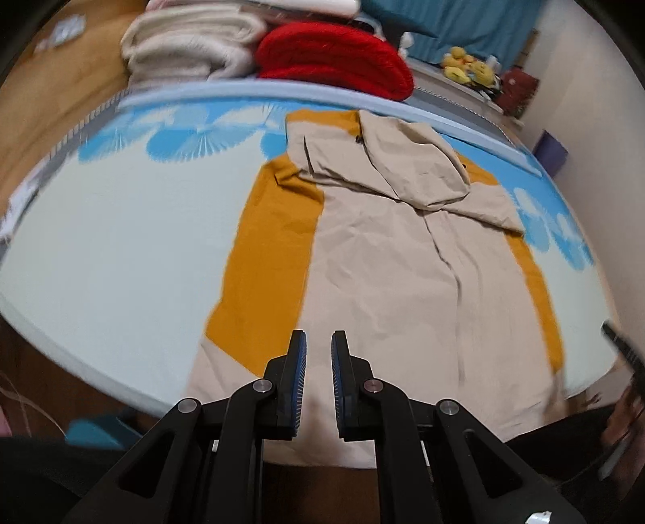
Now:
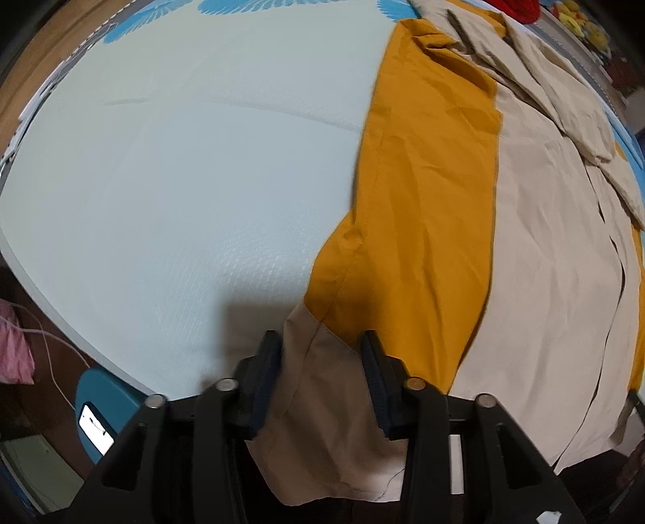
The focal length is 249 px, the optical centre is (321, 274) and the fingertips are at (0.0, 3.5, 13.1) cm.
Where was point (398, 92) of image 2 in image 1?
[250, 227]
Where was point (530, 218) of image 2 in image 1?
[334, 275]
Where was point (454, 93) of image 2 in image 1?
[285, 214]
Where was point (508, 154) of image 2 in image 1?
[321, 242]
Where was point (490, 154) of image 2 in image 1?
[306, 247]
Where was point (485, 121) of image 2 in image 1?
[304, 227]
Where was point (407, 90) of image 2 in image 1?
[255, 225]
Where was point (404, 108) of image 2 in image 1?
[251, 238]
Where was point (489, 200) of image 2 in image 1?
[303, 275]
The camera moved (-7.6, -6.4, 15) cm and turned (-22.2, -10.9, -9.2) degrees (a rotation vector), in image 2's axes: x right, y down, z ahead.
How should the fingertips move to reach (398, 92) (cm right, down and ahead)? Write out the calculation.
Same point in image 1: (250, 227)
Lens distortion: too large to triangulate
Estimated depth ≈ 14.5 cm
Right of the camera ≈ 5.9 cm
Down from the camera ≈ -13.8 cm
From the fingertips = (right, down, depth) − fingertips = (5.9, -13.8, 14.5) − (0.0, 3.5, 13.1) = (5.9, -17.3, 1.4) cm
Between the fingers? no
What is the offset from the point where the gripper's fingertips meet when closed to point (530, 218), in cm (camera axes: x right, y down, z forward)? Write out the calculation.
Same point in image 1: (334, 275)
Lens distortion: too large to triangulate
Estimated depth ≈ 13.7 cm
Right of the camera ≈ 16.1 cm
Down from the camera ≈ -4.3 cm
From the fingertips = (right, down, depth) − fingertips = (16.1, -4.3, 13.7) − (0.0, 3.5, 13.1) = (16.1, -7.8, 0.6) cm
Between the fingers? no
